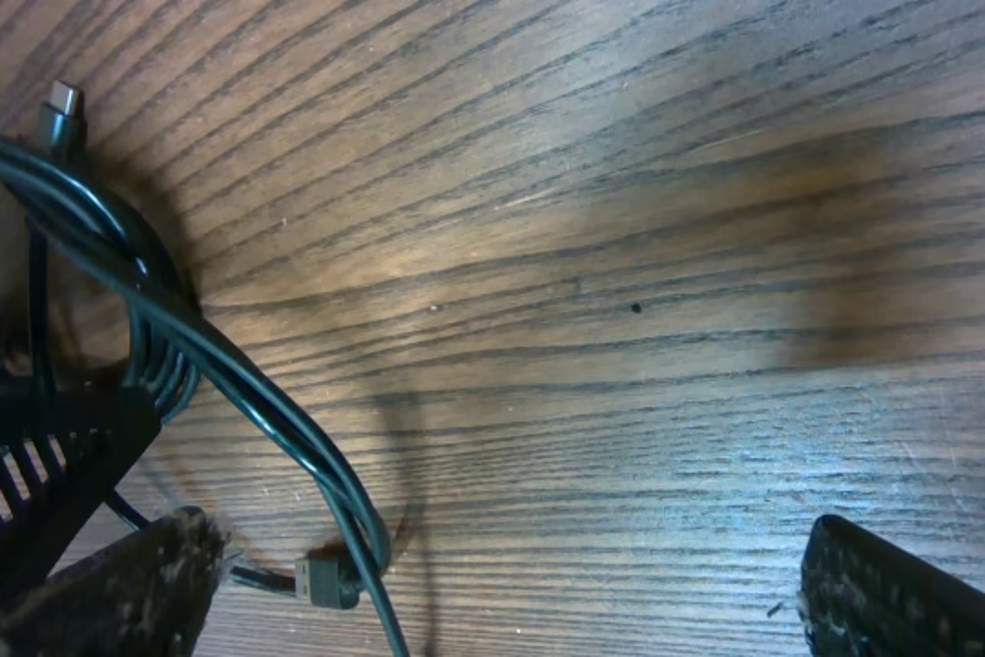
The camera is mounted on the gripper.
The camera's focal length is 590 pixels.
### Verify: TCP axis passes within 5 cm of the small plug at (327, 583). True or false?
False

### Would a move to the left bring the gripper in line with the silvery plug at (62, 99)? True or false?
True

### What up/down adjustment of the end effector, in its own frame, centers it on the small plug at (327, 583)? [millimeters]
down by 77

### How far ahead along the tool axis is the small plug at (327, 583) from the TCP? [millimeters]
60

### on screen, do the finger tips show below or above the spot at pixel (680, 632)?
Above

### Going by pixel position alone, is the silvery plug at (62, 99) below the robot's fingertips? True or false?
False

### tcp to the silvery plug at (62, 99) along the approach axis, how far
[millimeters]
103

